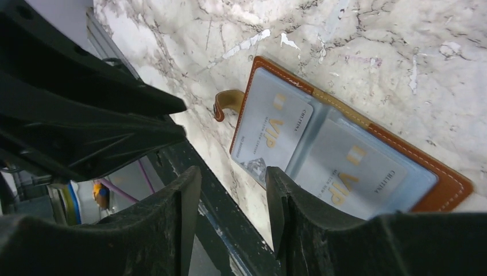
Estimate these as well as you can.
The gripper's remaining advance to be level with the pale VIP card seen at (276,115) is 2.2 in.
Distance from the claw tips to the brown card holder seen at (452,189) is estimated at 4.5 in.
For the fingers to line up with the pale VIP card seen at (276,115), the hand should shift 1.2 in right.
